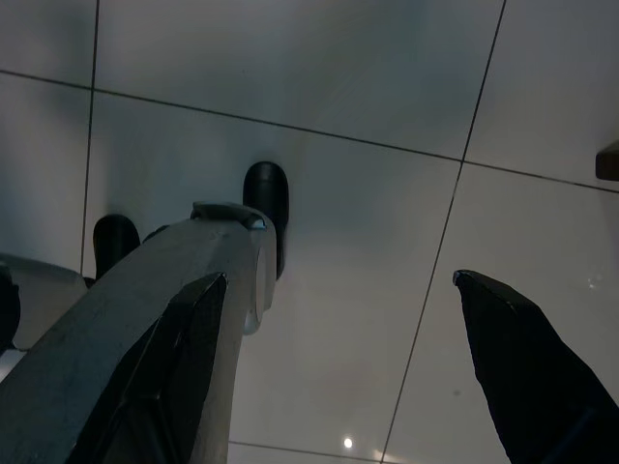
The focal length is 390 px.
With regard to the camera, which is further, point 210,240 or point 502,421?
point 210,240

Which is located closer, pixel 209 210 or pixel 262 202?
pixel 209 210

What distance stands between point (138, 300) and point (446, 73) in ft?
1.741

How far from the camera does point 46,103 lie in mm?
550

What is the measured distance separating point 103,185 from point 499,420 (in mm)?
610

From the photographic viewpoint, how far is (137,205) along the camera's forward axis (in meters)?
0.584

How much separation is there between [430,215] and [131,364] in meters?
0.572

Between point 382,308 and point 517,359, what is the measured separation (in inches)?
22.49

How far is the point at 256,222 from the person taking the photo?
0.293 metres

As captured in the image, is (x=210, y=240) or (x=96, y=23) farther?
(x=96, y=23)

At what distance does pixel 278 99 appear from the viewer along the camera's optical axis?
1.793ft

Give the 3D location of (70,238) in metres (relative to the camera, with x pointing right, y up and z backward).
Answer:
(-0.363, -0.016, -0.592)

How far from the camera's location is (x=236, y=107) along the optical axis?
549 millimetres

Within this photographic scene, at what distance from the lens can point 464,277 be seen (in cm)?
10.9

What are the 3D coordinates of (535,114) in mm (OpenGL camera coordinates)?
(325, 163, -562)

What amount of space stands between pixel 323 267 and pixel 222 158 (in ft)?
0.736

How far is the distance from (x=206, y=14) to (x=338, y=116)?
221mm

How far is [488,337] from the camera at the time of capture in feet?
0.310

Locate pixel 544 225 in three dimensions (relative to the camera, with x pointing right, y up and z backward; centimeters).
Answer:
(36.2, 0.3, -60.3)

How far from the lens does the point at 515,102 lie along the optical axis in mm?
557

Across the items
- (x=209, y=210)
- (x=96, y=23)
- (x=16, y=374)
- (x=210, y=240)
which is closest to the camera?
(x=16, y=374)

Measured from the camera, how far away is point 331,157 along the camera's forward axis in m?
0.571

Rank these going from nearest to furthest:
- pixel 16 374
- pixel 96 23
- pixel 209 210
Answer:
1. pixel 16 374
2. pixel 209 210
3. pixel 96 23
